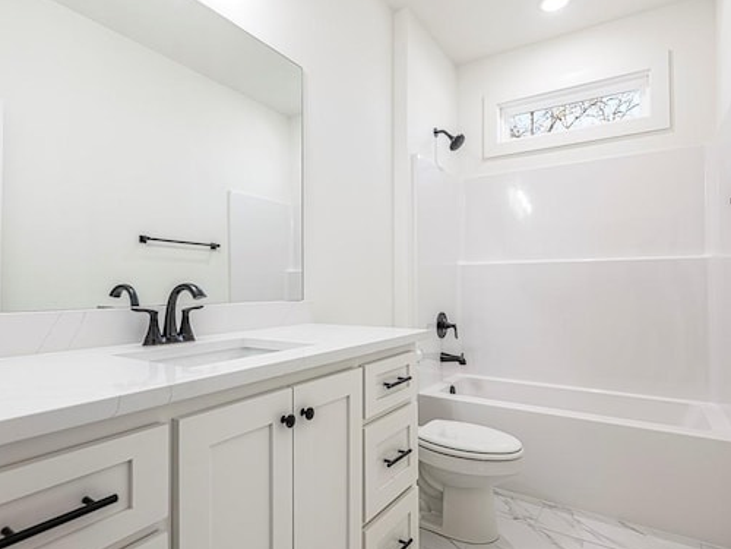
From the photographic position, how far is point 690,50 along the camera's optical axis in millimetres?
2640

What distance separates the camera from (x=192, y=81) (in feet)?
4.63

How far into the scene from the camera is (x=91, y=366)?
846mm

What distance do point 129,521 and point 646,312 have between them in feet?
9.22

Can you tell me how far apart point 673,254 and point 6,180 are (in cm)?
305

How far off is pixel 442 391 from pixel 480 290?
0.82 meters

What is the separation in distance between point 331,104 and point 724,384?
2.41 meters

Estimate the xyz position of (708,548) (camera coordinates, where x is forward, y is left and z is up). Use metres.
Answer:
(1.88, -1.40, -1.12)

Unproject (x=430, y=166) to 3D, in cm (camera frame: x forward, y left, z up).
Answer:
(271, -38, 65)

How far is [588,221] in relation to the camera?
2.84 meters

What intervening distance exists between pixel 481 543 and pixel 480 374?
1325 millimetres

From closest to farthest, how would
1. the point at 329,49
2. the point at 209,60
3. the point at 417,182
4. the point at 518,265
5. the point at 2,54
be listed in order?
the point at 2,54 → the point at 209,60 → the point at 329,49 → the point at 417,182 → the point at 518,265

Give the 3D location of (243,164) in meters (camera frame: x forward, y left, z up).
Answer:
(1.59, 0.44, 0.40)

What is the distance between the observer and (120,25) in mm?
1212

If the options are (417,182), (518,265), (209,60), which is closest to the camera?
(209,60)

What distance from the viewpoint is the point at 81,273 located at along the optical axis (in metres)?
1.08

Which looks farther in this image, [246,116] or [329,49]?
[329,49]

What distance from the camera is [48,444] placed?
1.83ft

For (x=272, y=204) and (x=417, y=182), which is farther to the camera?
(x=417, y=182)

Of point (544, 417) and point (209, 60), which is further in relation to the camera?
point (544, 417)

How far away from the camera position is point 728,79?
2.22m

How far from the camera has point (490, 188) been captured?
3148mm

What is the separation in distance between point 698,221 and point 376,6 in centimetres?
212
